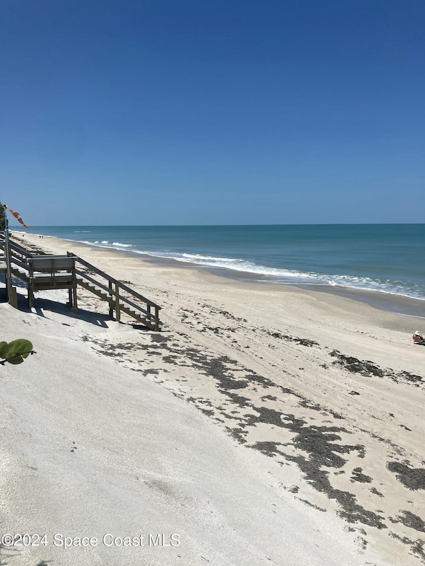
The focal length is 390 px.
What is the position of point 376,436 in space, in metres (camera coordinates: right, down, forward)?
(3.00, 2.81, 7.15)

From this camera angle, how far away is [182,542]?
314 cm

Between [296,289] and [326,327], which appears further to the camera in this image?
[296,289]

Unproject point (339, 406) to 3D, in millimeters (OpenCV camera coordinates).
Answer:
(2728, 2650, 8383)

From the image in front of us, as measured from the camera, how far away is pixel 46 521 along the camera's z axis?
112 inches

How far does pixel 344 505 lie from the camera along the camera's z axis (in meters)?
4.96

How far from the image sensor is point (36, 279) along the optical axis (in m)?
11.8

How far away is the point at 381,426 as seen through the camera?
7.61 meters

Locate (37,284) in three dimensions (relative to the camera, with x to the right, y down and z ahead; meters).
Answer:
(-5.32, 0.06, 11.88)

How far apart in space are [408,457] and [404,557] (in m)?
2.58

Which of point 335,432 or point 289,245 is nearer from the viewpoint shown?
point 335,432

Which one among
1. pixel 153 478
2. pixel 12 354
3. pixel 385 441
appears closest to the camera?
pixel 12 354

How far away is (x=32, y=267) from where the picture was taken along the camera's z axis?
11.6m

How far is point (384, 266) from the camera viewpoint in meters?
37.4

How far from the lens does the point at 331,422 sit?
24.5ft

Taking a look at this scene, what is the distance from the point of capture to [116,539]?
9.62 feet

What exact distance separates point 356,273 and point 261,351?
23982 millimetres

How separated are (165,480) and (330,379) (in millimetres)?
6824

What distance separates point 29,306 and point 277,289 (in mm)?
16196

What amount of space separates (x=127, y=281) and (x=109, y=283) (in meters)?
11.2

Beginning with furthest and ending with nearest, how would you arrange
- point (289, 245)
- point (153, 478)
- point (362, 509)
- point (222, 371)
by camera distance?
1. point (289, 245)
2. point (222, 371)
3. point (362, 509)
4. point (153, 478)

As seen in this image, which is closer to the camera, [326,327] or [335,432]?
[335,432]

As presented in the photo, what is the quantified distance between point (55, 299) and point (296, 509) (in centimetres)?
1132
